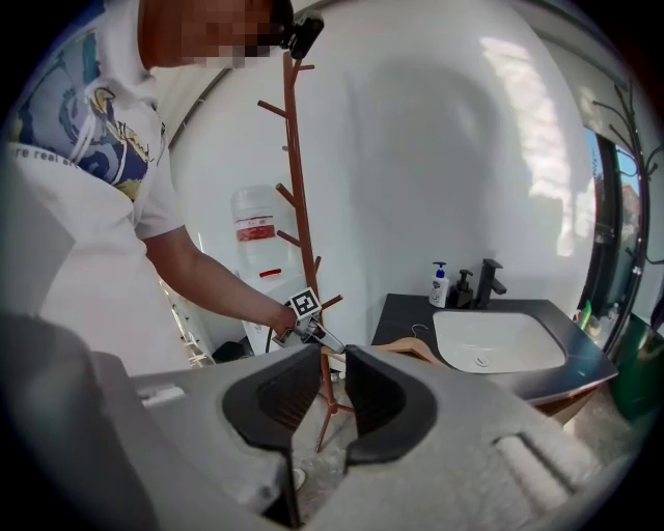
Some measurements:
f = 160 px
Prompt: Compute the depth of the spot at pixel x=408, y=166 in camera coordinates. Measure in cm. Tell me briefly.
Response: The spot at pixel x=408, y=166 sits about 51.8 cm away.

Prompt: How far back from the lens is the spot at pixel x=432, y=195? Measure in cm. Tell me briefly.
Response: 51.2 cm, roughly.

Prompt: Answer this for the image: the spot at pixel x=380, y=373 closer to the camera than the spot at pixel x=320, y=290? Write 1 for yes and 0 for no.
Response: 1

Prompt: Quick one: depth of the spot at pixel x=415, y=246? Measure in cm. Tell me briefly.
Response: I'd say 59.1 cm.

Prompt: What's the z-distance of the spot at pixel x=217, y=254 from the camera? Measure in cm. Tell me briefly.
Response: Looks like 129.6 cm.

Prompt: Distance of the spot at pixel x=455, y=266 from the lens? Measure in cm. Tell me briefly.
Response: 53.7 cm, roughly.

